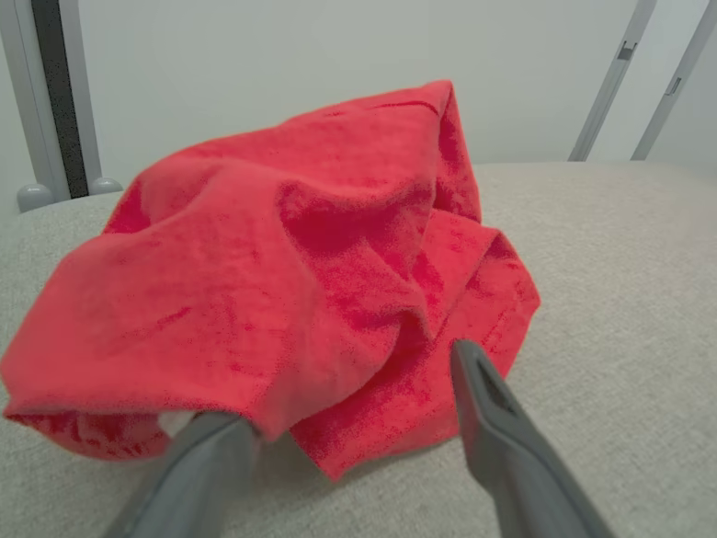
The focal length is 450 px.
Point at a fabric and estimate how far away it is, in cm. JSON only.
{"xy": [285, 277], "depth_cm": 10.5}
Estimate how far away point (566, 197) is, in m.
0.411
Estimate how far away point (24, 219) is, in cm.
30.5
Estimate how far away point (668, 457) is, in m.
0.189
